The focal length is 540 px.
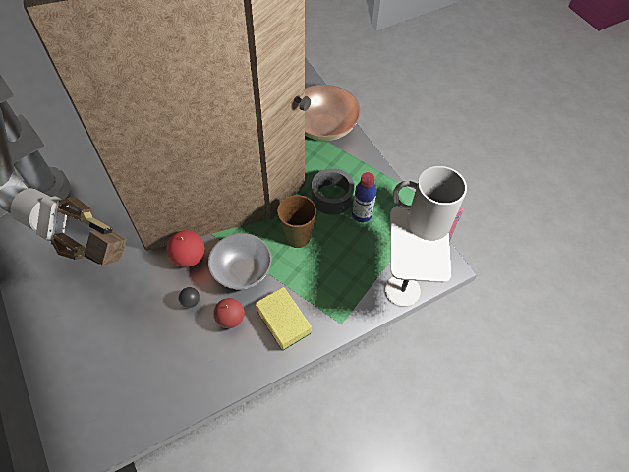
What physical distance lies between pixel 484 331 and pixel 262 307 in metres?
1.072

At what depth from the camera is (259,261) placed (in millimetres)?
1163

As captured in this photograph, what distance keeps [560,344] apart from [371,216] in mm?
1040

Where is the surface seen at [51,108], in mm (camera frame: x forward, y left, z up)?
(1404, 689, 334)

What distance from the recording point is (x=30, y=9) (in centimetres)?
67.3

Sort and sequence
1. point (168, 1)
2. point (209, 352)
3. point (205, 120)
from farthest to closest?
point (209, 352), point (205, 120), point (168, 1)

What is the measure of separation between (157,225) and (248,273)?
21.4 cm

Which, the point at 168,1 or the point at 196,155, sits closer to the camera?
the point at 168,1

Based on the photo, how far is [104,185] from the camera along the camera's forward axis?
4.189 ft

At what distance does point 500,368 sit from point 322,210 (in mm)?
971

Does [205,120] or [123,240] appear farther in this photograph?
[123,240]

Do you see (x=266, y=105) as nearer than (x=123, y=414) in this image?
Yes

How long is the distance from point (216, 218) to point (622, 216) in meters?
1.739

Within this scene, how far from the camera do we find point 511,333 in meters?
1.869

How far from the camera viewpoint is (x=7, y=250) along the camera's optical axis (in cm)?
118.0

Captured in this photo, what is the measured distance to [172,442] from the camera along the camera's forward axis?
1.662 metres

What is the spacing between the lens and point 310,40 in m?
2.664

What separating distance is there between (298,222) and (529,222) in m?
1.268

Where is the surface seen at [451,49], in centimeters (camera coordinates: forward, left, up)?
(264.8, -67.7, 92.0)

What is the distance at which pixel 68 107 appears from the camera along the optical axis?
140.7 centimetres

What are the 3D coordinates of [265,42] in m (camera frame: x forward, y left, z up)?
(0.836, 0.076, 0.301)

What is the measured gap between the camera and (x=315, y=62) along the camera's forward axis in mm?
2582

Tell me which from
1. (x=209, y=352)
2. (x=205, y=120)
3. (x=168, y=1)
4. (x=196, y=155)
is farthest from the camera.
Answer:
(x=209, y=352)
